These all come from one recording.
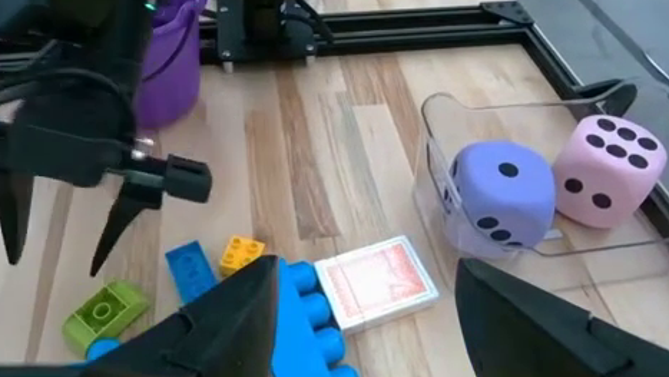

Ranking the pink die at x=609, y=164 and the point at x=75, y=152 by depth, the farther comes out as the pink die at x=609, y=164.
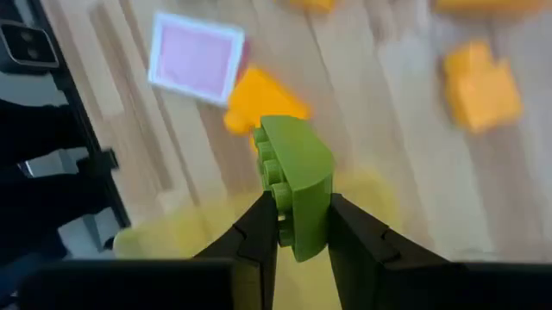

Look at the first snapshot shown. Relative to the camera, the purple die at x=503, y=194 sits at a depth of 38.3 centimeters.
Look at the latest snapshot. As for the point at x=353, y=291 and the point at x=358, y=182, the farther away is the point at x=358, y=182.
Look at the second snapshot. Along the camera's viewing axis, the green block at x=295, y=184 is 8.6 centimeters out.
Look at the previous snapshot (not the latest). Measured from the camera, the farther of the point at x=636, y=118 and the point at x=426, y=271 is the point at x=636, y=118.
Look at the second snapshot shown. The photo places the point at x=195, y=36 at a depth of 25.1 centimeters.
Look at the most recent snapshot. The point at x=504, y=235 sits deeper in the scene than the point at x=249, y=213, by 14.5 centimeters.
